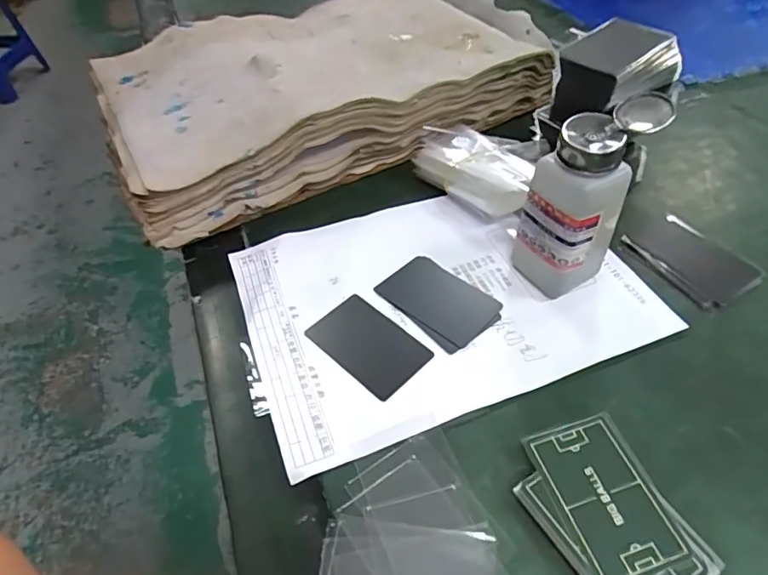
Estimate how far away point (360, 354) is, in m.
0.372
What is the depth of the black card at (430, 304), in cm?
40.4
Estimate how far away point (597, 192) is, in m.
0.338
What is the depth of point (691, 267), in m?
0.419
